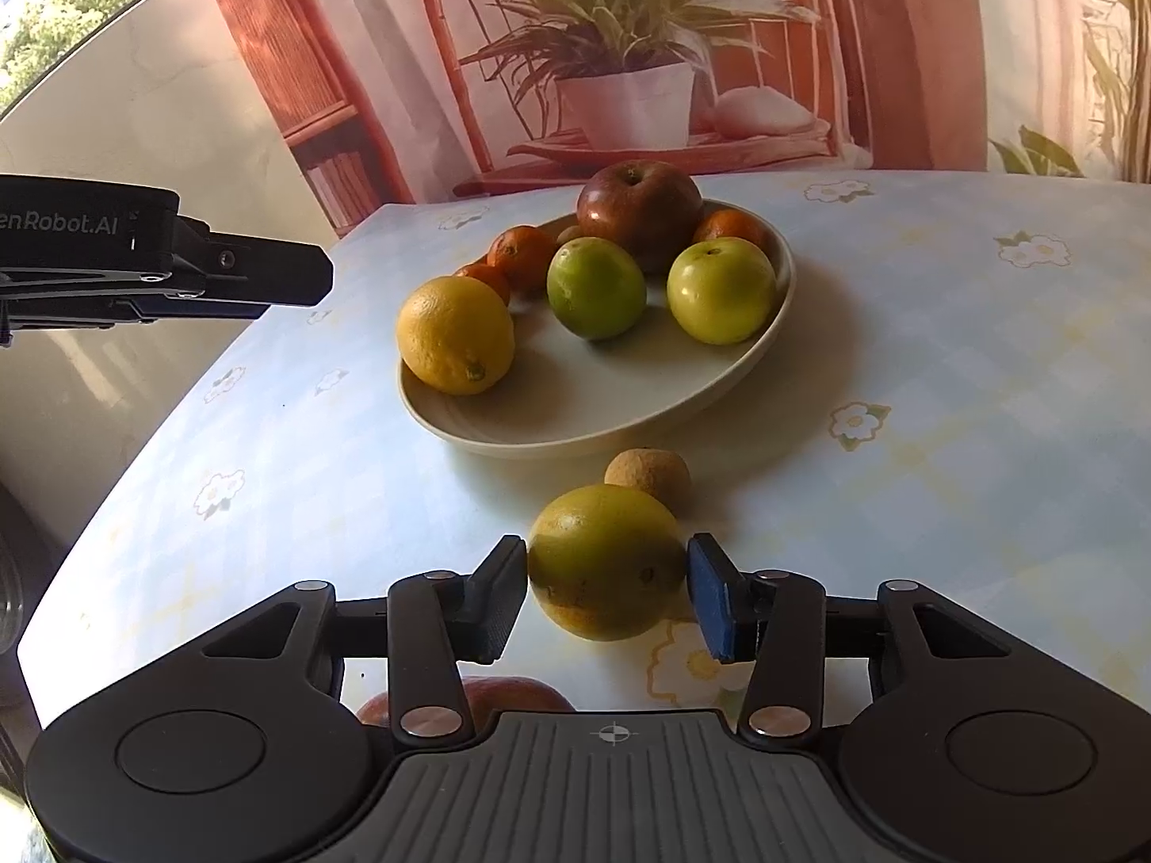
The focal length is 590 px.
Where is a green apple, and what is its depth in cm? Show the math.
Location: (720, 286)
Edges: (667, 291), (775, 291)
Size in the image = 775 − 667 = 108 px
Physical size ≈ 4.6 cm
Distance from the camera = focal length × physical size ÷ size in the image = 590 × 4.6 ÷ 108 = 25.1 cm
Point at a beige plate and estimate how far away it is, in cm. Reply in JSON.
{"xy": [570, 397], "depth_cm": 26.1}
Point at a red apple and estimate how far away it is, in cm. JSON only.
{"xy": [640, 204], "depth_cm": 27.6}
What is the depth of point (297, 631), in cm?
7.1
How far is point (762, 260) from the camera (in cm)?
23.5
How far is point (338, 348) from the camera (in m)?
0.383
